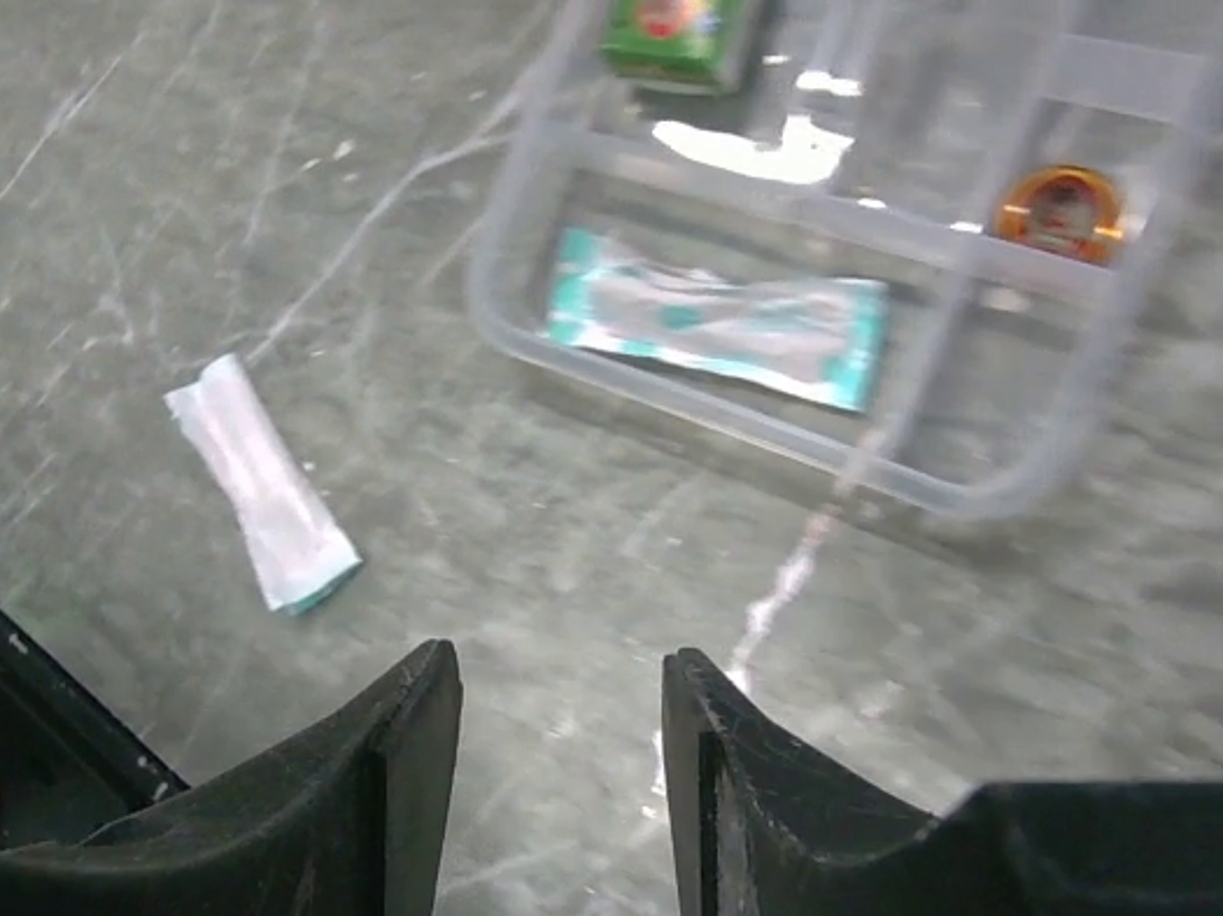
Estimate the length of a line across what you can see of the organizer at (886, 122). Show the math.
Actual size ≈ 17.5 cm
Opposite edges: (547, 50), (1151, 277)
Size in the image = √((1151 − 547)² + (277 − 50)²) = 645 px
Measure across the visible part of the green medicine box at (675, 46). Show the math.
Actual size ≈ 3.9 cm
Opposite edges: (602, 46), (751, 46)
Size in the image = 751 − 602 = 149 px
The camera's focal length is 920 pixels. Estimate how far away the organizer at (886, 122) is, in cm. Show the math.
Depth = focal length × actual size ÷ size in the image = 920 × 17.5 ÷ 645 = 25.0 cm
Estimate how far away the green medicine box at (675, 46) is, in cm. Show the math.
Depth = focal length × actual size ÷ size in the image = 920 × 3.9 ÷ 149 = 24.1 cm
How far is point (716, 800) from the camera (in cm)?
8.7
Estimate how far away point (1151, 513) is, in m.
0.21
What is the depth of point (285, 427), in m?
0.30
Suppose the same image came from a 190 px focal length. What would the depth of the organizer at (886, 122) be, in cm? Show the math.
Depth = focal length × actual size ÷ size in the image = 190 × 17.5 ÷ 645 = 5.2 cm
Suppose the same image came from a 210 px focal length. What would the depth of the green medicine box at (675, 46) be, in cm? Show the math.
Depth = focal length × actual size ÷ size in the image = 210 × 3.9 ÷ 149 = 5.5 cm
